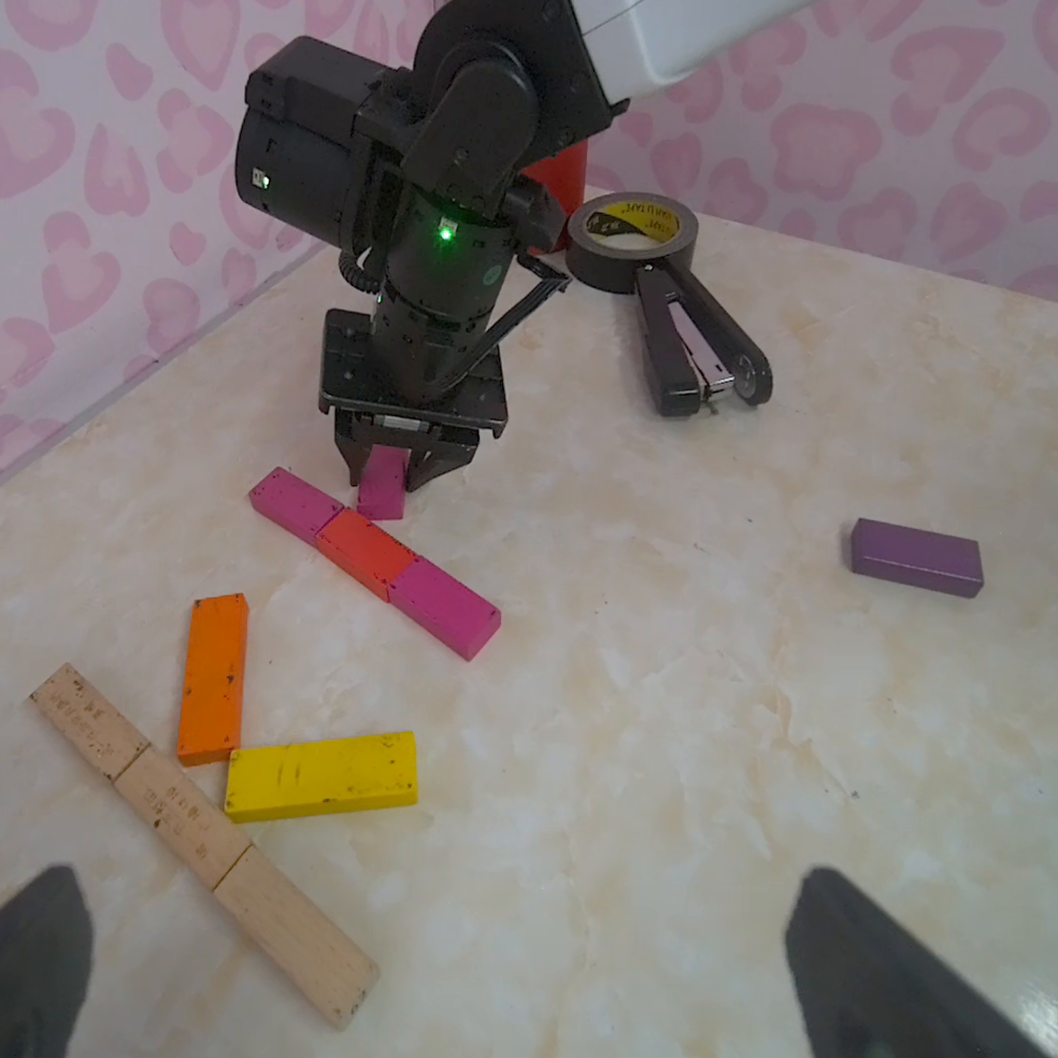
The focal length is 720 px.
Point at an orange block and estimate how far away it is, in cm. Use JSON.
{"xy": [213, 680], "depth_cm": 38.3}
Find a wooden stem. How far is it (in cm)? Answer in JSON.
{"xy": [197, 839], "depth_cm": 33.0}
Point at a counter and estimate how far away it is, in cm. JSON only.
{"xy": [657, 801], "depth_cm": 33.6}
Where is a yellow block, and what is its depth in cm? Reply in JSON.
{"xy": [318, 775], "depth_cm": 34.4}
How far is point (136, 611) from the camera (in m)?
0.434
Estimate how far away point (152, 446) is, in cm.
52.6
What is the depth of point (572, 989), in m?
0.292
